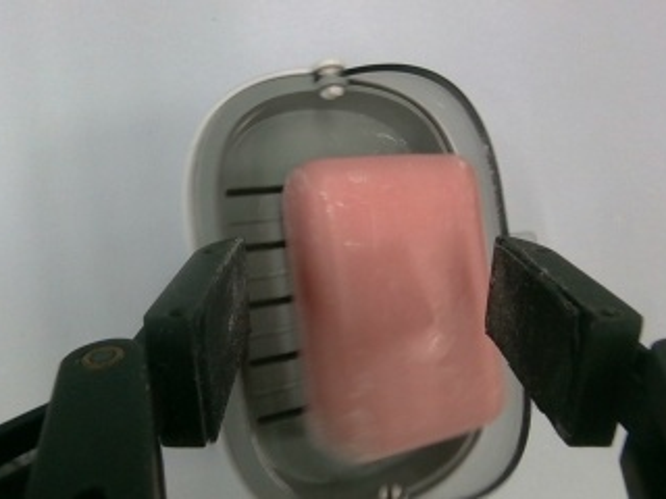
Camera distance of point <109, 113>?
About 0.173 m from the camera.
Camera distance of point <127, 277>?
About 0.170 m from the camera.
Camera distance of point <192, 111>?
About 0.174 m from the camera.
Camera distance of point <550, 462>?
About 0.170 m from the camera.
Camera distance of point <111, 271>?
About 0.170 m from the camera.
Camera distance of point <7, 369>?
About 0.169 m from the camera.
